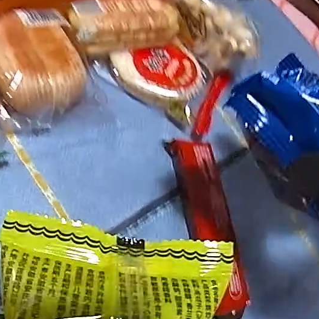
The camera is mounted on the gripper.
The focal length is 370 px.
What's the camera depth reading for the blue packet at pixel [296, 117]? 172 millimeters
distance camera the yellow-green snack packet at pixel [109, 316] 115 millimeters
Which is farther out, the round bun at pixel [33, 68] or the surface at [311, 223]? The surface at [311, 223]
